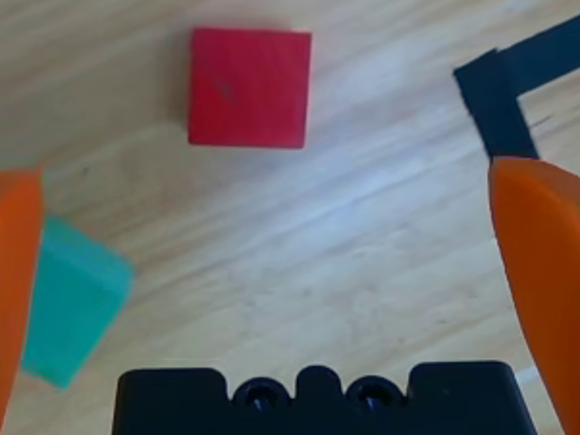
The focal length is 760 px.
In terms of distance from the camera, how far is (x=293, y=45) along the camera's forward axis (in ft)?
0.867

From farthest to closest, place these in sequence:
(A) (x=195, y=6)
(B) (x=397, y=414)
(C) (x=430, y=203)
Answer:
(C) (x=430, y=203)
(A) (x=195, y=6)
(B) (x=397, y=414)

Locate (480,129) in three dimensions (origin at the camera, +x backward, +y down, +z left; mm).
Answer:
(-309, -36, -76)

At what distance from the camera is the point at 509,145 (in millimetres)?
312

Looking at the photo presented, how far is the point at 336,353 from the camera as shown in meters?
0.322

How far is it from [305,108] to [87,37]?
88 millimetres

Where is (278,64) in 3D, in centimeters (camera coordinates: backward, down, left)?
(-26.5, -5.4, 0.4)

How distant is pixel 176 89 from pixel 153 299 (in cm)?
8.5

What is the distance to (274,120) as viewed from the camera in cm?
27.0

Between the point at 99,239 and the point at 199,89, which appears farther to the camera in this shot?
the point at 99,239

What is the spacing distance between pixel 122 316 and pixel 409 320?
4.63 inches

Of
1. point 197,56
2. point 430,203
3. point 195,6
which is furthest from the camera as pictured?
point 430,203

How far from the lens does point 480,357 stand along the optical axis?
331mm

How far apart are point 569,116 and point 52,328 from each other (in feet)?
0.709

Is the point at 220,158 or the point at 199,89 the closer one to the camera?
the point at 199,89

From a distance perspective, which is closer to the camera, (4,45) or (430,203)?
(4,45)

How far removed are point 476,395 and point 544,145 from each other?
252 millimetres

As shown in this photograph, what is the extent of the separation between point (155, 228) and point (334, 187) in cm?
7.3

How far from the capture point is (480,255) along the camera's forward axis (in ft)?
1.055

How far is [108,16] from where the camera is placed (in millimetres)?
279

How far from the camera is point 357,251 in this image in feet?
1.029

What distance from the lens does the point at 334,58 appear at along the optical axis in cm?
29.5

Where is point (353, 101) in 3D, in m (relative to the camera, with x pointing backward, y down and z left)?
(-0.299, -0.046, -0.025)
